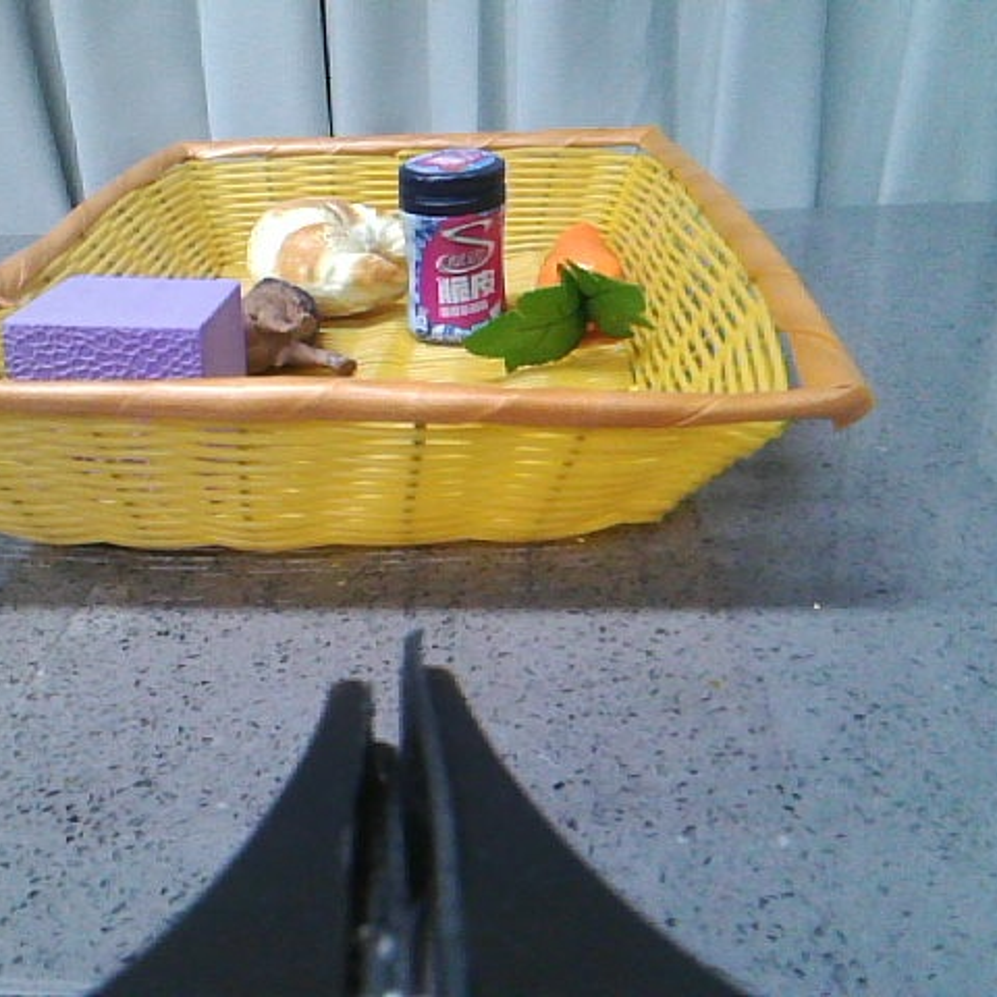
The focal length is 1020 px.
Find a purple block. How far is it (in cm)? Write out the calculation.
Location: (94, 327)
Edges: (5, 327), (244, 327)
Apparent size = 244 - 5 = 239 px
Real size ≈ 7.5 cm
Distance = focal length * real size / apparent size = 1020 * 7.5 / 239 = 32.0 cm
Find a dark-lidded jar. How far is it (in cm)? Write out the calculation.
Location: (453, 187)
Edges: (451, 148), (451, 341)
Apparent size = 341 - 148 = 193 px
Real size ≈ 8.5 cm
Distance = focal length * real size / apparent size = 1020 * 8.5 / 193 = 44.9 cm
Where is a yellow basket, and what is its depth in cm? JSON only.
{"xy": [430, 447], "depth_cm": 25.9}
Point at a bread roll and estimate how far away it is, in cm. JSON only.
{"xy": [333, 248], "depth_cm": 48.8}
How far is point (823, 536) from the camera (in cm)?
31.4
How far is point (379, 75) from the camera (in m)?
0.708
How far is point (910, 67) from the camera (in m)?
0.671
